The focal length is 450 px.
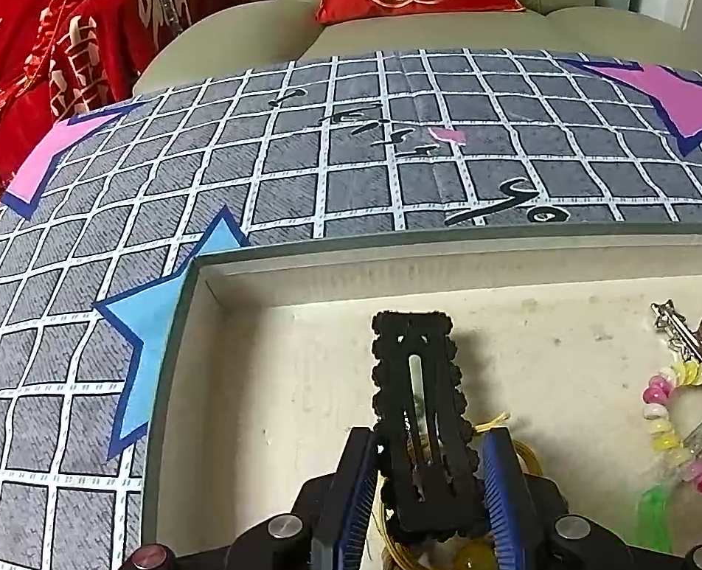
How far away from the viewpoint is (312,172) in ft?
0.839

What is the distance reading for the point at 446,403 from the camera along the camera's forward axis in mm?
134

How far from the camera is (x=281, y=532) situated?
0.251 feet

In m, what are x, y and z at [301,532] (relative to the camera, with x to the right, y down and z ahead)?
(-0.011, 0.046, 0.076)

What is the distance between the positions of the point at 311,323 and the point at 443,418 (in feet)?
0.234

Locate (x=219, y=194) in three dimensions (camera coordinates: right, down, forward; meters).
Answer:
(-0.077, -0.053, 0.253)

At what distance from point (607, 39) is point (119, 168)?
0.783 meters

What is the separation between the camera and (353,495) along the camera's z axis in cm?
8.8

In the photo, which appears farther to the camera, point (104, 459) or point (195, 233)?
point (195, 233)

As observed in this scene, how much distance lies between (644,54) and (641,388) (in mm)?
683

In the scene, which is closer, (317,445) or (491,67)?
(317,445)

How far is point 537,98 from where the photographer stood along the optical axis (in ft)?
0.981

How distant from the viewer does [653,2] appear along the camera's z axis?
842 mm

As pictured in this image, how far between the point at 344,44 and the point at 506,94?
0.495 m

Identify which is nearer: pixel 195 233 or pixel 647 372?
pixel 647 372

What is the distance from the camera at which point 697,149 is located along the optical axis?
25.4 cm

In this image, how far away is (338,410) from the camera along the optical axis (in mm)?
156

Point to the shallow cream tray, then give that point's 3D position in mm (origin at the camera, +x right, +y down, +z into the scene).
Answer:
(581,270), at (97, -8, 175)
